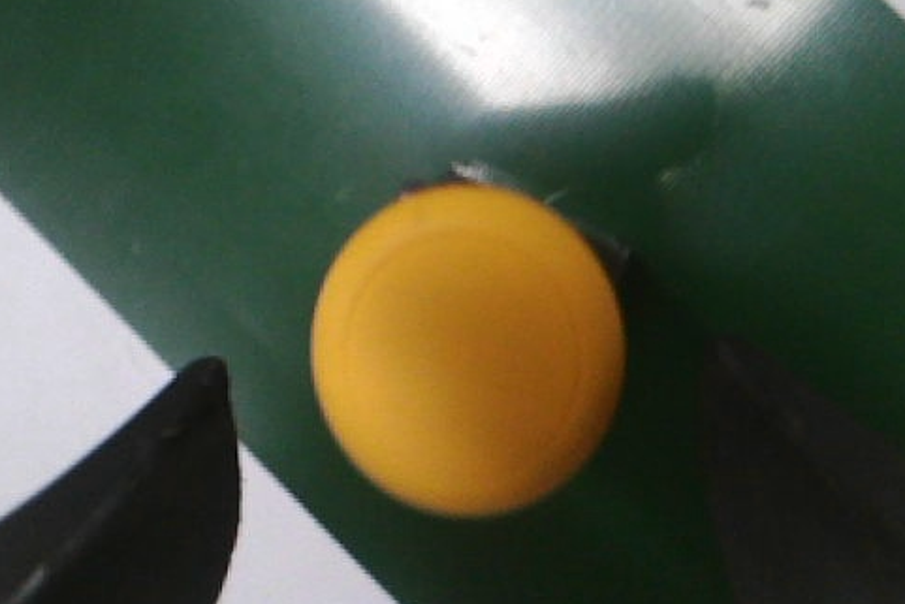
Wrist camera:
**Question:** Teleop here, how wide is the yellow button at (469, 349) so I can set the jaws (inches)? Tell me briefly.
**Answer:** The yellow button at (469, 349) has a width of 1.5 inches.

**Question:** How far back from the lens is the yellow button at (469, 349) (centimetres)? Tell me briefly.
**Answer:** The yellow button at (469, 349) is at a depth of 10.4 centimetres.

